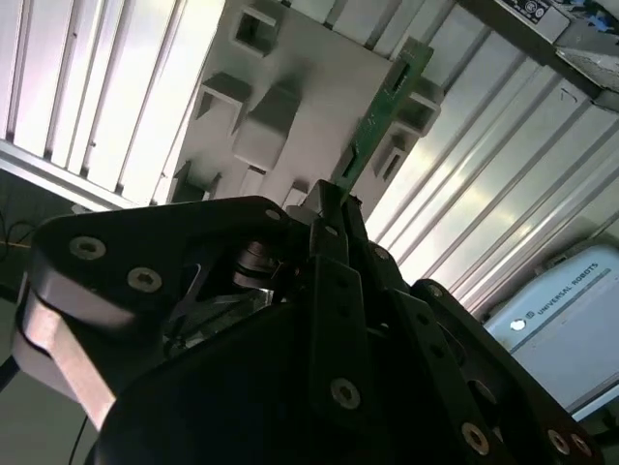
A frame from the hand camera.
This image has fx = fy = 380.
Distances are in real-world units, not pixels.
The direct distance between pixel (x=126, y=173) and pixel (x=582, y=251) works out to nineteen inches.
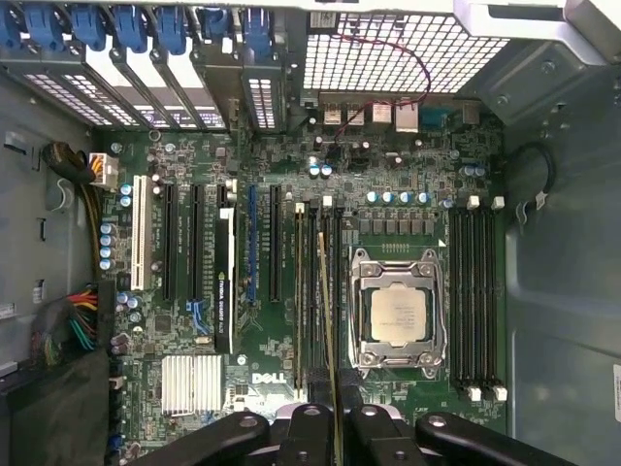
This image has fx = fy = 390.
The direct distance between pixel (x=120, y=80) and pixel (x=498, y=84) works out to nine inches.
